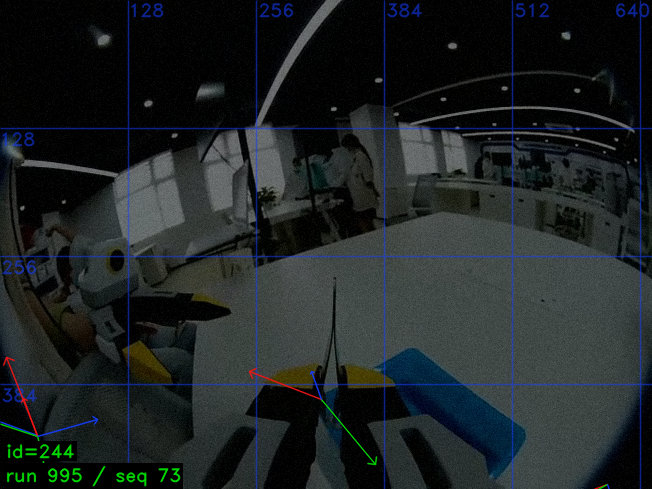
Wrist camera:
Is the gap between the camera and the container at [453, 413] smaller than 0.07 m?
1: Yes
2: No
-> 2: No
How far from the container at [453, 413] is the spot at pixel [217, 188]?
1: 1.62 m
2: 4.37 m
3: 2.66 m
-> 2: 4.37 m
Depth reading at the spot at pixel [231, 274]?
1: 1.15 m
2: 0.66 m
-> 2: 0.66 m
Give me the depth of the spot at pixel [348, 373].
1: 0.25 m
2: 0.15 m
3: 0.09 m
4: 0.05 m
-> 3: 0.09 m
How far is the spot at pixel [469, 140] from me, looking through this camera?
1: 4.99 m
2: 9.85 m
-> 1: 4.99 m
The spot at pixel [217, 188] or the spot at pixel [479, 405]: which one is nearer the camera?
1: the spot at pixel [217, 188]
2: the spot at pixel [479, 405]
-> 2: the spot at pixel [479, 405]
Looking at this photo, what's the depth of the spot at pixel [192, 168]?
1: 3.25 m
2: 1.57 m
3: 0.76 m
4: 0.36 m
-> 1: 3.25 m
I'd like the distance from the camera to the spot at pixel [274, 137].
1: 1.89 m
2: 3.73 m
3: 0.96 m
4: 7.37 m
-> 2: 3.73 m
